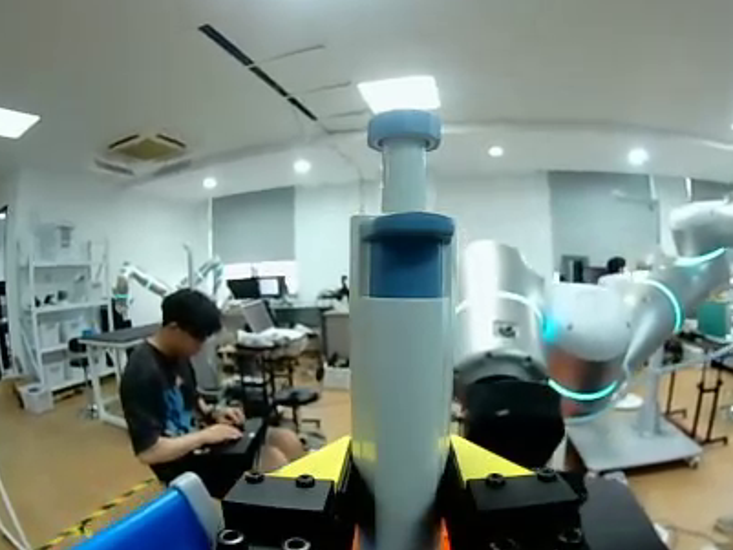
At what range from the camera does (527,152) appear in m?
4.160

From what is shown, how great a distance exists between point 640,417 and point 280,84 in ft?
11.333

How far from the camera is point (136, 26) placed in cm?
157.6

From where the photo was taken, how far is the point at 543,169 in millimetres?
4823

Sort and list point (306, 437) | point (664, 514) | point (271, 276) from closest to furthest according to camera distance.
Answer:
point (664, 514)
point (306, 437)
point (271, 276)

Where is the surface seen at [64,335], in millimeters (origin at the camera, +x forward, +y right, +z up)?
(3429, -3488, -625)

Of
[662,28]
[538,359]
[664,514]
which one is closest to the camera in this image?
[538,359]

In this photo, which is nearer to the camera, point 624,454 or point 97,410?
point 624,454

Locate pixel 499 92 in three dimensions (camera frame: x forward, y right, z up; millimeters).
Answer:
(2854, 1082, 1546)

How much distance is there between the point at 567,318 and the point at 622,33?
2473 mm

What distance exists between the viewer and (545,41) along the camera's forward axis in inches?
78.11

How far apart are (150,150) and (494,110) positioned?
3.556 meters

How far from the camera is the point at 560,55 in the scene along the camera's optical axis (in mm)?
2132

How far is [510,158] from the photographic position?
14.512ft

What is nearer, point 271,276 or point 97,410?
point 97,410

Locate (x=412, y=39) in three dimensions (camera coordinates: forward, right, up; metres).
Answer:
(2.133, 0.260, 1.507)

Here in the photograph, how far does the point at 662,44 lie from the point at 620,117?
56.20 inches

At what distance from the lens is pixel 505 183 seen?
5.036 m

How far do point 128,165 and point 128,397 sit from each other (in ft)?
12.649

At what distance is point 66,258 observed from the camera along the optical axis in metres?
3.504

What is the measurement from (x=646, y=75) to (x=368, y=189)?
13.039ft

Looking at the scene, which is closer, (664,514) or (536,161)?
(664,514)

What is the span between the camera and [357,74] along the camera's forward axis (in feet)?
8.575
